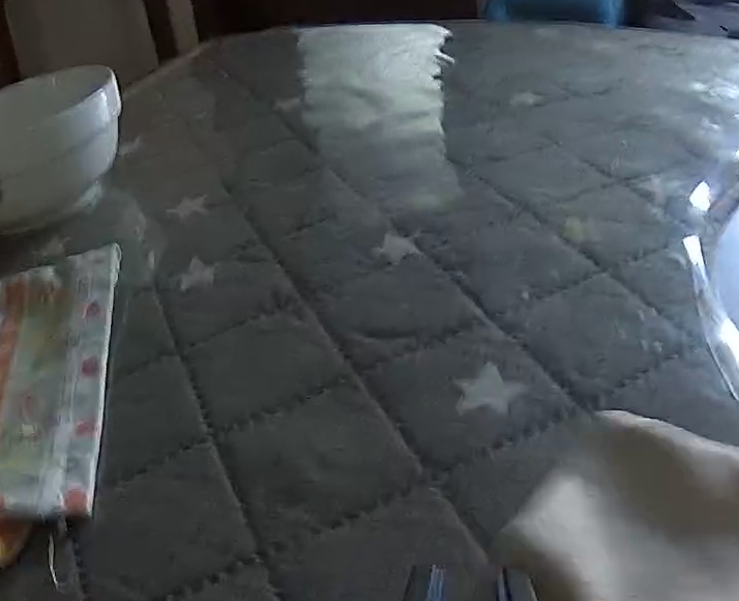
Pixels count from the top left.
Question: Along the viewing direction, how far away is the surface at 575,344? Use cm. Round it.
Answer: 26

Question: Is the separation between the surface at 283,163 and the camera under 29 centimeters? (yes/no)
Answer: No

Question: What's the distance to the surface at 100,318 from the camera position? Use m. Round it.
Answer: 0.31

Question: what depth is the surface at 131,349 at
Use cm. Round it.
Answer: 30

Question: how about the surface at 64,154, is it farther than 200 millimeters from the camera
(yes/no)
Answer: Yes

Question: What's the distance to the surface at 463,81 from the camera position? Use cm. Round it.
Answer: 50

